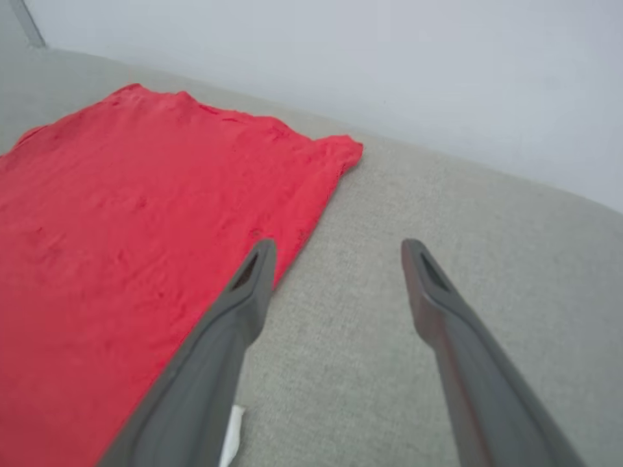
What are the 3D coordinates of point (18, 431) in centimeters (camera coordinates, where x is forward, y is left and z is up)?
(19.3, 17.8, -12.0)

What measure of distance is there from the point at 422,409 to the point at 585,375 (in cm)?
13.3

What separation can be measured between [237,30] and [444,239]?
1.815ft

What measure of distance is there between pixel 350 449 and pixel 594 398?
0.181m

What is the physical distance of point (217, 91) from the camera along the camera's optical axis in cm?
47.9

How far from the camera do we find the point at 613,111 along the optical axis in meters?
0.411

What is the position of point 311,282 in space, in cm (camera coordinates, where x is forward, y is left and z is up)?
(25.3, 0.0, -3.9)

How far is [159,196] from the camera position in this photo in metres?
0.306

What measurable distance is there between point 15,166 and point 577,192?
2.554 ft

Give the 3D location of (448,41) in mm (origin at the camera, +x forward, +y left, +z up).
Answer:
(452, -206, 290)

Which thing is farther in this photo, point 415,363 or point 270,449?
point 415,363

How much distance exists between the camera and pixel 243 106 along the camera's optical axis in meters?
0.445

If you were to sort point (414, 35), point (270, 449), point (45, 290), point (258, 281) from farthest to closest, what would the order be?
point (414, 35) → point (45, 290) → point (270, 449) → point (258, 281)

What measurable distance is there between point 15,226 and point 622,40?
70.4cm

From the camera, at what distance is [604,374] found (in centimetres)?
21.7

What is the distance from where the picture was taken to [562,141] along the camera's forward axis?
46.6 cm

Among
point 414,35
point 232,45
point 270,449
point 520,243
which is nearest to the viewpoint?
point 270,449

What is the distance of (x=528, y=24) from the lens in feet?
1.298

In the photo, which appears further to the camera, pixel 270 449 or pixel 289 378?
pixel 289 378

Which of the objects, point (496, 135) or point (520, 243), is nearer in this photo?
point (520, 243)

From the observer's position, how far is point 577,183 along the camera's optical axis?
49.4 cm

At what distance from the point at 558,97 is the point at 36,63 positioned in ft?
2.681

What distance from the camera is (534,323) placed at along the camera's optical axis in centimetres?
24.1
